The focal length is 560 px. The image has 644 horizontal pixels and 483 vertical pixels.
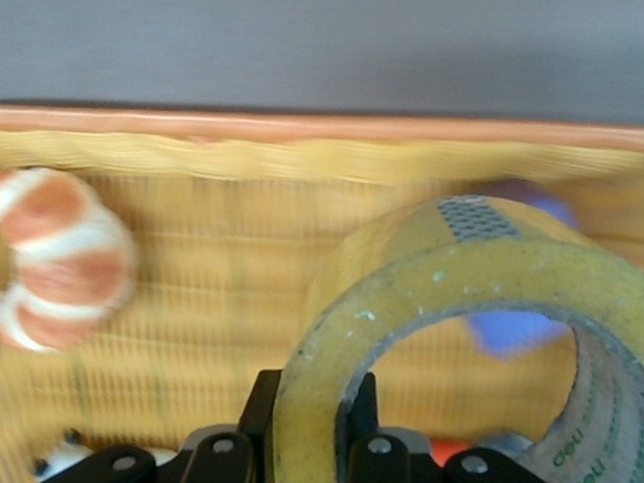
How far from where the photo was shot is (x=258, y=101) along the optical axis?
30.2cm

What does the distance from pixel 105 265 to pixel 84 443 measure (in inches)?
5.56

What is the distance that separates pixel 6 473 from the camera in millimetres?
350

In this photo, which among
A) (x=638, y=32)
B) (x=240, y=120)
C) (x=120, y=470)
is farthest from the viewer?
(x=638, y=32)

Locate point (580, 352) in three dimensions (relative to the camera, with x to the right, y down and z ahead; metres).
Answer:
(0.085, 0.037, 0.180)

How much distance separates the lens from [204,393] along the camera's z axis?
0.350m

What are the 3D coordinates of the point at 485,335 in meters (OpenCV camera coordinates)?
(0.078, 0.045, 0.266)

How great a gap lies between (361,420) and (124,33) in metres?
0.249

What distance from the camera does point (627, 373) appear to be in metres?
0.133

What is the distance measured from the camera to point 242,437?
12.5cm

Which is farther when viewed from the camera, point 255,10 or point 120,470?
point 255,10

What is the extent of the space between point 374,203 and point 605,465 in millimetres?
189

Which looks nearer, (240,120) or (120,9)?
(240,120)

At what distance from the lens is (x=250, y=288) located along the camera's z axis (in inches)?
13.00

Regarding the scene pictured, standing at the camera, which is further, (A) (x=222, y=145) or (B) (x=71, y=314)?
(B) (x=71, y=314)

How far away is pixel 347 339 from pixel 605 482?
0.085 meters

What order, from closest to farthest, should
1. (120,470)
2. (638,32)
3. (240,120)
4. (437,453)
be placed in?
(120,470) → (240,120) → (638,32) → (437,453)

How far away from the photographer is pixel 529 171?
11.17 inches

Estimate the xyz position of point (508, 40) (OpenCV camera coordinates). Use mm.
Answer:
(100, -108, 289)

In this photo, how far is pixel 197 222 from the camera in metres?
0.320

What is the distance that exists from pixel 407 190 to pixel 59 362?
233 mm

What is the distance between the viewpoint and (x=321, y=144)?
0.256m

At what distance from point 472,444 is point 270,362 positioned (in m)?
0.133
